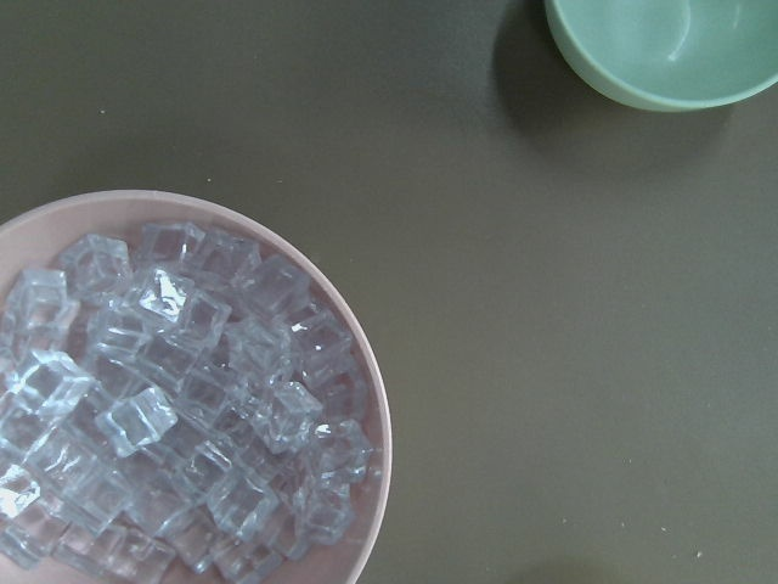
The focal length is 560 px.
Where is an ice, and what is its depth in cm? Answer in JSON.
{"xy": [95, 264], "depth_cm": 24.7}
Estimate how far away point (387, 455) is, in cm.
22.0
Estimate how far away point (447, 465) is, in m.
0.317
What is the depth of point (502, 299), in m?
0.316
